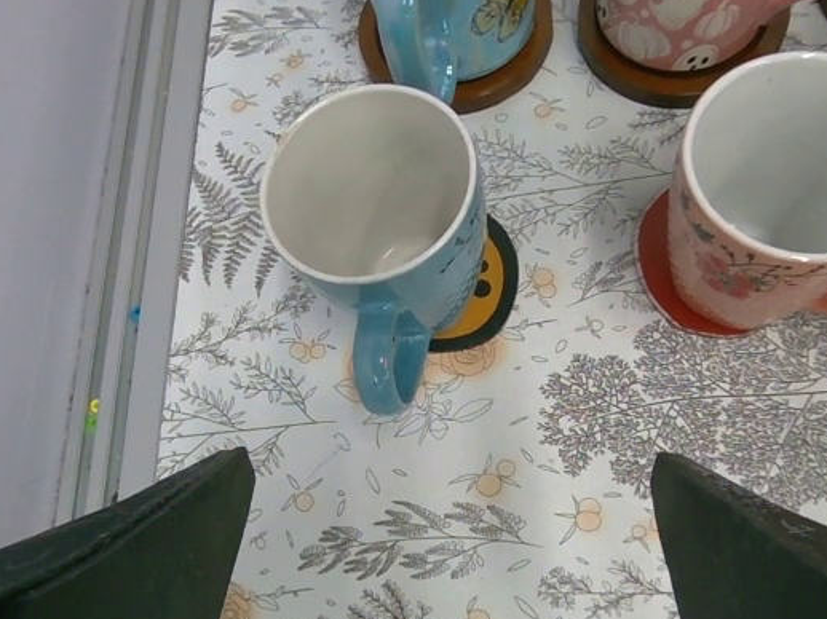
Is the TCP nearer the black-and-orange coaster near (481, 323) or the red coaster near (650, 248)?
Answer: black-and-orange coaster
If you want to line up with the white-and-blue mug near (372, 192), is it a left or a right move?
Answer: left
Is the pink-handled cup near (810, 152) within a radius of 10 centimetres around the gripper fingertips? Return a boolean.
Answer: False
